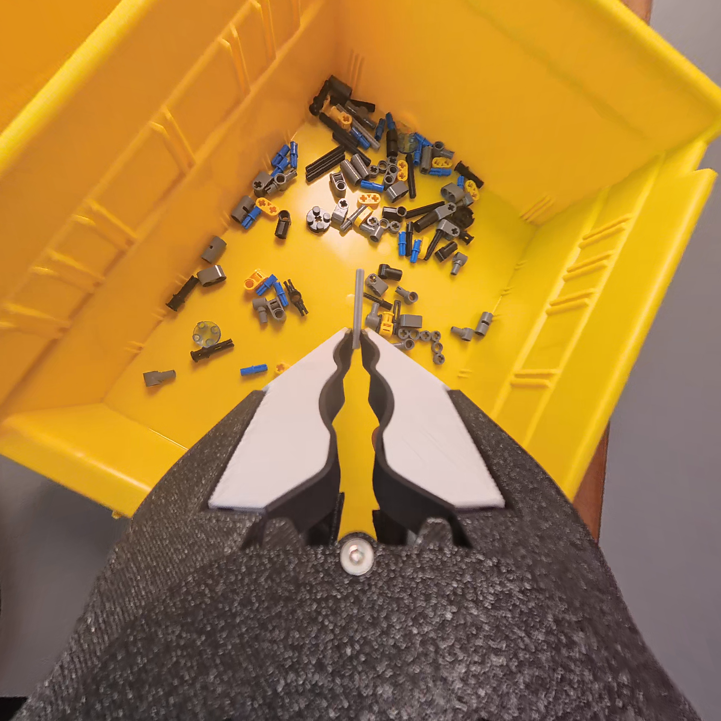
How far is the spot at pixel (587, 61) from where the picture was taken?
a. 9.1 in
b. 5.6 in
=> b
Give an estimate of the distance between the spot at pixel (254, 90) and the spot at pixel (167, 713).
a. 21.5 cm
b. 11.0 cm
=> a
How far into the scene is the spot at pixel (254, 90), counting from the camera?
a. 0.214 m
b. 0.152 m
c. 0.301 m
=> b
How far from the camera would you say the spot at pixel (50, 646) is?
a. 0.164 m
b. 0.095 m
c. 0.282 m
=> a
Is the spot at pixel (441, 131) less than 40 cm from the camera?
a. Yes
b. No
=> a
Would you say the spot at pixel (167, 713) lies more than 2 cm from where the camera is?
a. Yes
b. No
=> a
